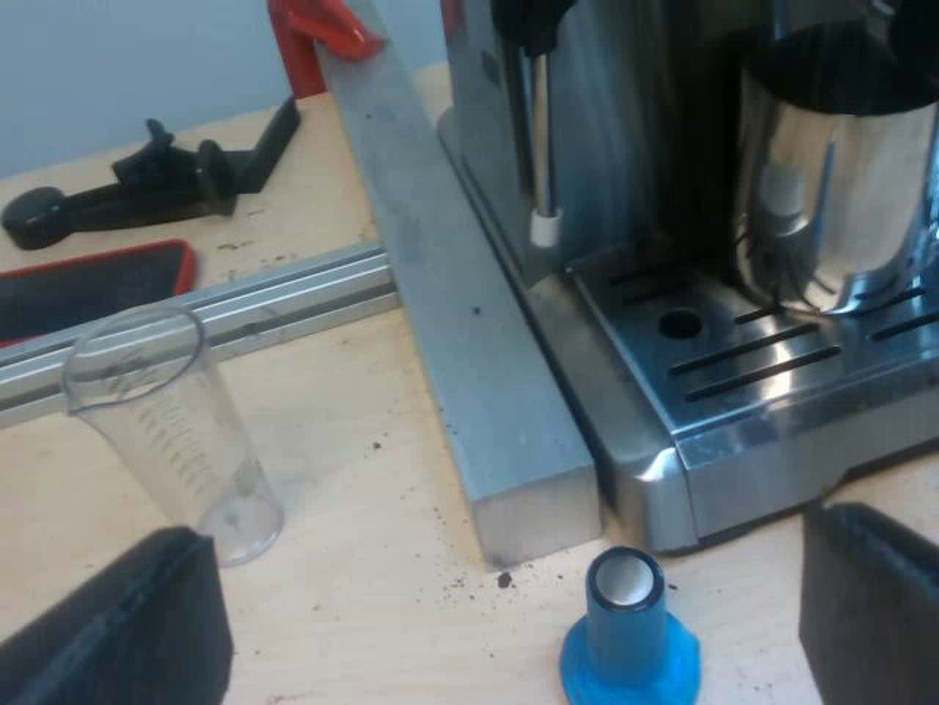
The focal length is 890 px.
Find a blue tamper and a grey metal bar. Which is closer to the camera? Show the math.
Blue tamper: at (631, 639), depth: about 28.9 cm
Grey metal bar: at (454, 322), depth: about 41.3 cm
Depths: 28.9 < 41.3
Closer: blue tamper
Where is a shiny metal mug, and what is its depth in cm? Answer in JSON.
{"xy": [837, 169], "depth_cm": 32.6}
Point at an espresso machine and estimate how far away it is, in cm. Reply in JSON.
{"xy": [587, 119], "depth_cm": 36.9}
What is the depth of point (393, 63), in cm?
60.2
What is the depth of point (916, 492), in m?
0.37
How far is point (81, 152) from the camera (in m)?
0.75
